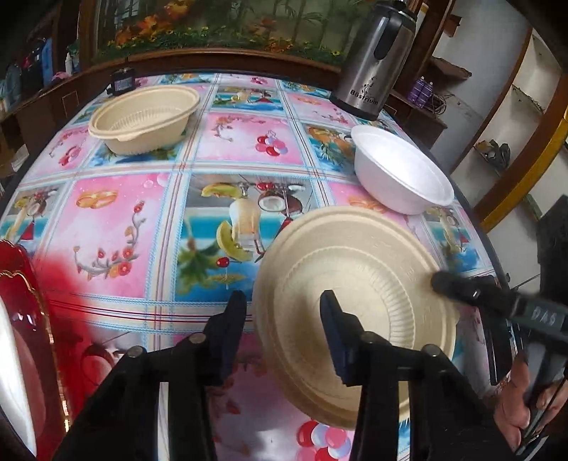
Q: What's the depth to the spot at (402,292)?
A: 6 in.
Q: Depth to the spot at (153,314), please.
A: 5 in.
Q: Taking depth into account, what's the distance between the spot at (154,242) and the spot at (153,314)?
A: 2 in.
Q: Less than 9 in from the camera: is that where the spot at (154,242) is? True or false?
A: True.
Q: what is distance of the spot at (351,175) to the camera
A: 11 in.
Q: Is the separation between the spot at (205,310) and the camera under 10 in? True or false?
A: True.
